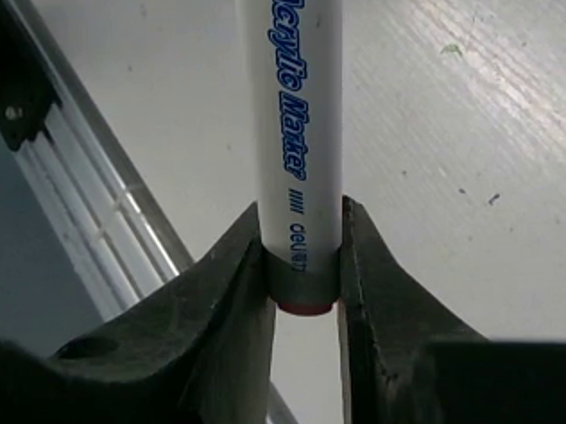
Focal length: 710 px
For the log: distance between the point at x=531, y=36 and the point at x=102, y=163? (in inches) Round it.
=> Looks like 12in.
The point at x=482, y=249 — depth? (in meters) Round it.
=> Maybe 0.31m.
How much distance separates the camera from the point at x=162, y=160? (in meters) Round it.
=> The point at x=162, y=160 sits about 0.46m away.
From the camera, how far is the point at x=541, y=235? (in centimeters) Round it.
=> 29cm from the camera.
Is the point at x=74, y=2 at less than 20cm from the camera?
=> No
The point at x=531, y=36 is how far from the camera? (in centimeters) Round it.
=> Maybe 28cm.
